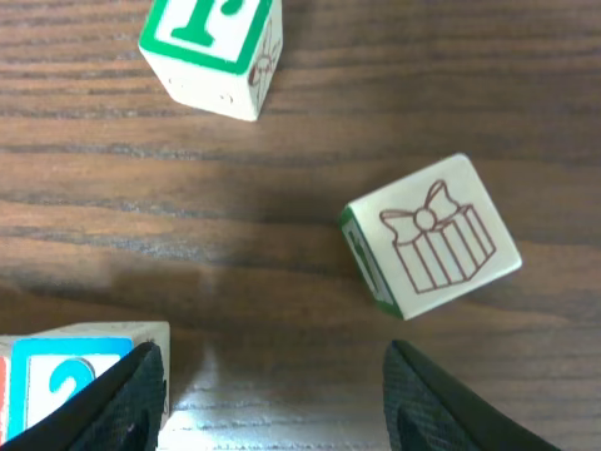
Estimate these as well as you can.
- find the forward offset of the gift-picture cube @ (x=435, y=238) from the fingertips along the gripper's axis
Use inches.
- 0.4 inches
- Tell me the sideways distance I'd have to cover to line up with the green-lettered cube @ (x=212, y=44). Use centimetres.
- 1.4 centimetres to the left
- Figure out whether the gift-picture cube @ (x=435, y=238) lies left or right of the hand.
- right
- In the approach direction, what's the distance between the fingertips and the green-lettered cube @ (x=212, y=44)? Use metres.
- 0.039 metres
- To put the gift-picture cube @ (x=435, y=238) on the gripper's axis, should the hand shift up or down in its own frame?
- up
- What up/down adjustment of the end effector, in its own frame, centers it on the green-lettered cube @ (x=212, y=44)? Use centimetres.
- 7.0 centimetres up
